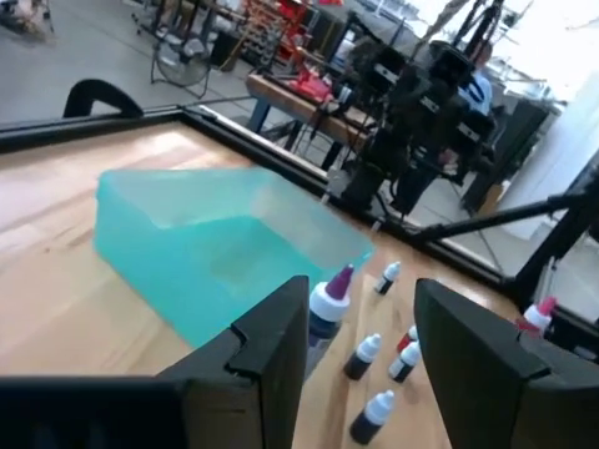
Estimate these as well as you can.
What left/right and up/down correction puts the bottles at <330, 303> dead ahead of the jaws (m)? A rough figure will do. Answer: left: 0.01; down: 0.09
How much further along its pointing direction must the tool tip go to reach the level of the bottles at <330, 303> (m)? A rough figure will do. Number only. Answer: 0.14
